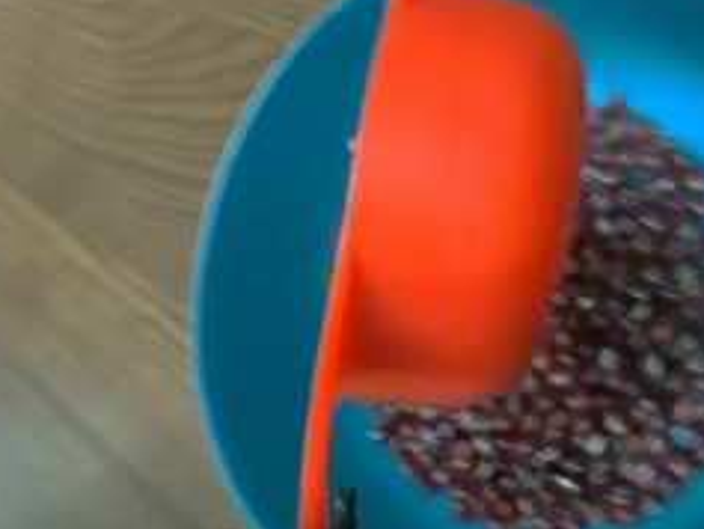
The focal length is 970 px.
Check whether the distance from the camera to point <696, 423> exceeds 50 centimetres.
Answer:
no
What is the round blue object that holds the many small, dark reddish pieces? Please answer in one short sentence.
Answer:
The round blue object is a bowl.
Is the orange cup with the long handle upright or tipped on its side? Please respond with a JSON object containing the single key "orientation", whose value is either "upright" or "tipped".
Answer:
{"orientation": "tipped"}
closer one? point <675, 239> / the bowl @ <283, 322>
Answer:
point <675, 239>
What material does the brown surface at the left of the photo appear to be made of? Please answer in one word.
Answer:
Wood
